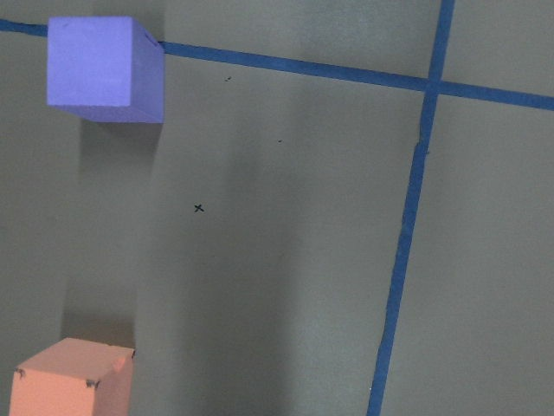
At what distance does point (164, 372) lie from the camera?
0.329 meters

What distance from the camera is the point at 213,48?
320mm

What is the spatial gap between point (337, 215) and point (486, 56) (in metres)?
0.165

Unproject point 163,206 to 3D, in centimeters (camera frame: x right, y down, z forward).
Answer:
(-9.4, 0.0, 32.6)

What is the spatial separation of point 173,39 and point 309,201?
17.0cm

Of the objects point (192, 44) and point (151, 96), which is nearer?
point (151, 96)

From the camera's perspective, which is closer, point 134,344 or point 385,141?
point 385,141

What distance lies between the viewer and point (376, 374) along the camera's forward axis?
1.034 feet

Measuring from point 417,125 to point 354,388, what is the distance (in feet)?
0.696

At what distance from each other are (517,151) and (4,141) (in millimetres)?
413

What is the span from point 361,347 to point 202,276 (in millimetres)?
138

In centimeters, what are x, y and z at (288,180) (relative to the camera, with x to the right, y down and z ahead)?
(0.8, -2.1, 31.7)

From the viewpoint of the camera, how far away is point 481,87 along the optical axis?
30.3 centimetres

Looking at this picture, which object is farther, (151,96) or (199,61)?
(199,61)

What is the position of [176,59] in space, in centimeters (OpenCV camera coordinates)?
(-8.2, -11.9, 32.2)

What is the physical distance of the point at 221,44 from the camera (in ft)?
1.048

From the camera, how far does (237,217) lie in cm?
32.1

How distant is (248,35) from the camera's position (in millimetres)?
317

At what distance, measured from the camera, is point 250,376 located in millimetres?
323

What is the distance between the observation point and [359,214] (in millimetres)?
313

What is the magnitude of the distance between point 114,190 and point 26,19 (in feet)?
0.532
